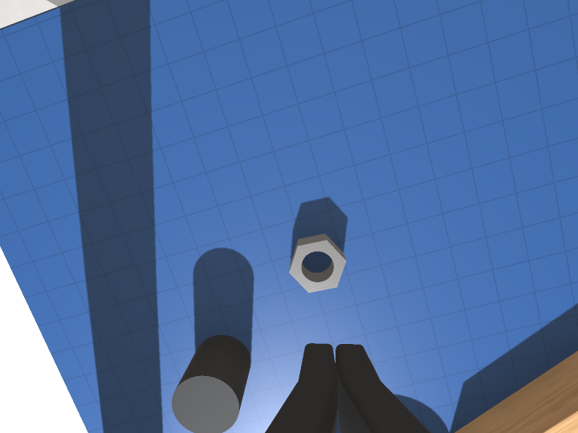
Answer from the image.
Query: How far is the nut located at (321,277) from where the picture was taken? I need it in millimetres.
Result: 229 mm.
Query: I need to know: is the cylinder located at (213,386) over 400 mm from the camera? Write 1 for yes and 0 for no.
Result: 0
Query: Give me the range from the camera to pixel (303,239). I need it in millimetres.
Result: 231 mm.
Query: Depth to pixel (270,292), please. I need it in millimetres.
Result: 244 mm.
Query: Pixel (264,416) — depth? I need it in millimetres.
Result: 264 mm.
